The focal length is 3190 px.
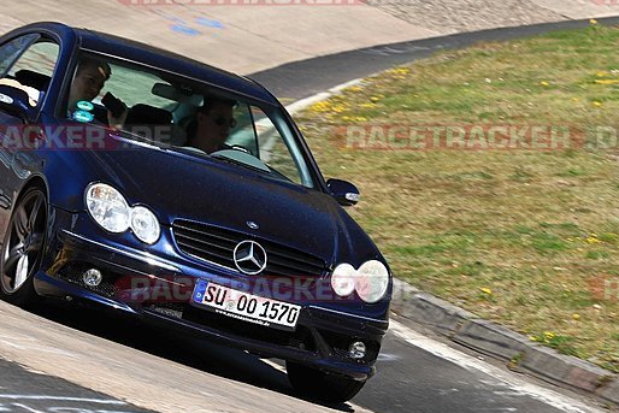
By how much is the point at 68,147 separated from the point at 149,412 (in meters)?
3.98

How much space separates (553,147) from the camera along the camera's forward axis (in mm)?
30761

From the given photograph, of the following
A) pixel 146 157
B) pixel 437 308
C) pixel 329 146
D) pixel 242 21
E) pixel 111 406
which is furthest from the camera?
pixel 242 21

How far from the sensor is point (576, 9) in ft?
153

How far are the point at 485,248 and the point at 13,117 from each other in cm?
731

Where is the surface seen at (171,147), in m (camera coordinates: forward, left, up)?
(17.46, 0.75, 0.32)

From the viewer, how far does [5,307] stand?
16146 millimetres

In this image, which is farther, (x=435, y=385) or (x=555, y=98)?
(x=555, y=98)

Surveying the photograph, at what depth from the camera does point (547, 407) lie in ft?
61.7

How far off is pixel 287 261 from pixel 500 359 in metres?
4.88

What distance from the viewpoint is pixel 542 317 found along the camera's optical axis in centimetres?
2144

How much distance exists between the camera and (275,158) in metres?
18.5

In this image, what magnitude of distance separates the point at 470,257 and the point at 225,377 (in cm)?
737

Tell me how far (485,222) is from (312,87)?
366 inches

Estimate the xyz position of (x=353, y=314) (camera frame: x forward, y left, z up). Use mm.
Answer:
(16418, -226, -557)

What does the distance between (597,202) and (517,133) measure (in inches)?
172

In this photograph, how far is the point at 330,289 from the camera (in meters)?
16.3

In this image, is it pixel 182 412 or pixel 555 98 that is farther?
pixel 555 98

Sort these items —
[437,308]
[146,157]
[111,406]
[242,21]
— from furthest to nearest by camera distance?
[242,21] → [437,308] → [146,157] → [111,406]

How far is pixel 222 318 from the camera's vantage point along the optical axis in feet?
51.5

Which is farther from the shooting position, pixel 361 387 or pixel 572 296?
pixel 572 296

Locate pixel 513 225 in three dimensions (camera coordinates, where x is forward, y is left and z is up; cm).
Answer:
(2557, -163, -15)

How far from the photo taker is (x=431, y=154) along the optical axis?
29.7 metres
